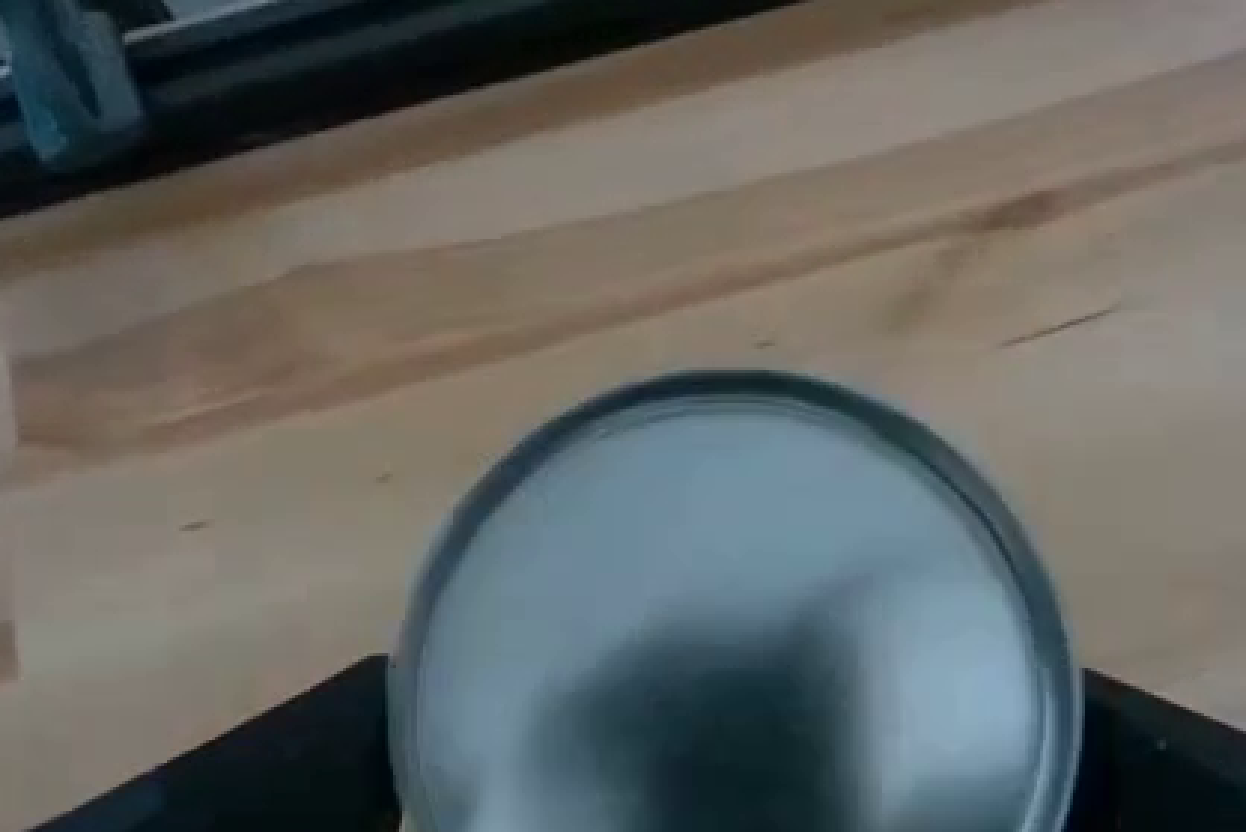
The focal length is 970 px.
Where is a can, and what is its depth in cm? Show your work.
Position in the image: (734, 681)
Opposite edges: (410, 606), (1063, 824)
Size in the image = sqrt((1063 - 410)**2 + (824 - 606)**2) = 688 px
True size ~ 6.8 cm
Depth = focal length * true size / size in the image = 970 * 6.8 / 688 = 9.6 cm
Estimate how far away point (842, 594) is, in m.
0.097
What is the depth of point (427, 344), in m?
0.211
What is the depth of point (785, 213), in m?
0.212
